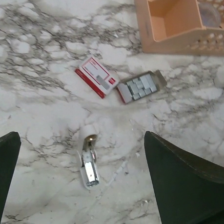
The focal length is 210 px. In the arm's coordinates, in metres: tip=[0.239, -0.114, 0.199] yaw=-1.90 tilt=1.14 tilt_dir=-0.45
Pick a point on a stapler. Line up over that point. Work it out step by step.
Stapler: pixel (88, 158)
Where the gripper would land: (54, 152)
Offset right in the image ≈ 0.049 m
Offset up in the image ≈ -0.010 m
Image right, in the arm's axes = (cos(yaw), sin(yaw)) = (cos(-1.90), sin(-1.90)) = (-0.323, -0.946)
Image up, in the arm's axes = (-sin(yaw), cos(yaw)) = (0.946, -0.323)
Move = offset right × image right + offset up × image up = 0.049 × (-0.323, -0.946) + (-0.010) × (0.946, -0.323) = (-0.025, -0.043) m
New position = tip + move = (0.239, -0.114) + (-0.025, -0.043) = (0.214, -0.157) m
Distance to move = √((-0.025)² + (-0.043)²) = 0.050 m
Lined up already (within 0.02 m)? 0.050 ≥ 0.02, so no
